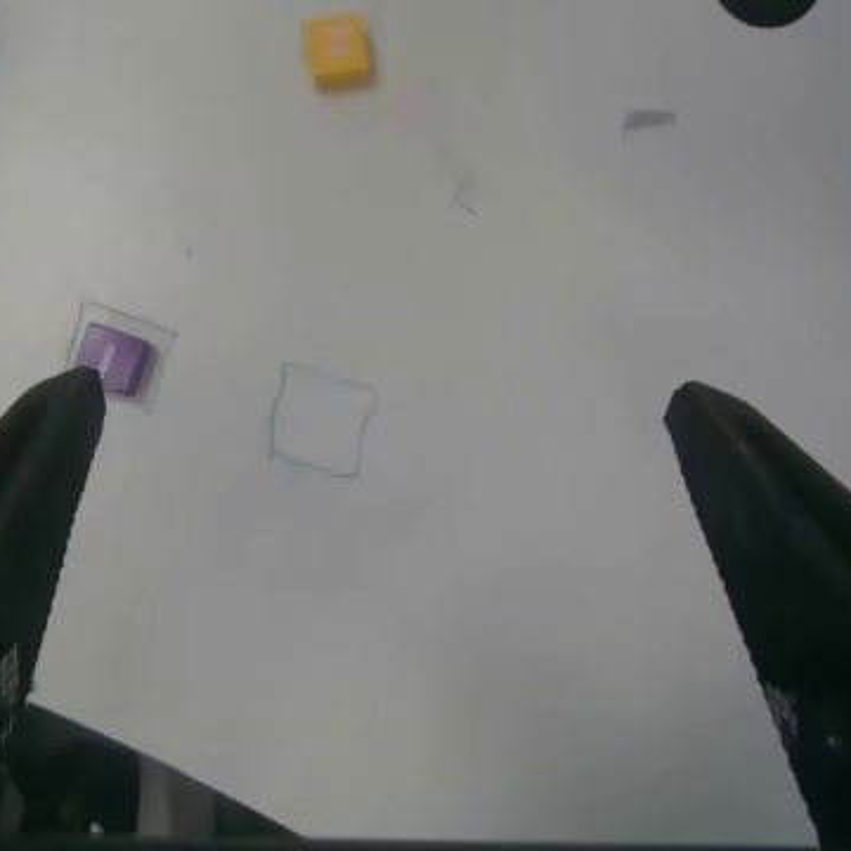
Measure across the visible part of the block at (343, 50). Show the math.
True size ≈ 3.2 cm
Edges: (306, 54), (369, 48)
Size in the image = √((369 - 306)² + (54 - 48)²) = 63 px
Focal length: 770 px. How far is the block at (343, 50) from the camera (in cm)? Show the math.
Depth = focal length × true size / size in the image = 770 × 3.2 / 63 = 39.1 cm
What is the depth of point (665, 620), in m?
0.393
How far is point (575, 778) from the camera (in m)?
0.390
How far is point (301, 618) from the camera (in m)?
0.394
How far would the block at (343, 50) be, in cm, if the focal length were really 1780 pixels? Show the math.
Depth = focal length × true size / size in the image = 1780 × 3.2 / 63 = 90.4 cm
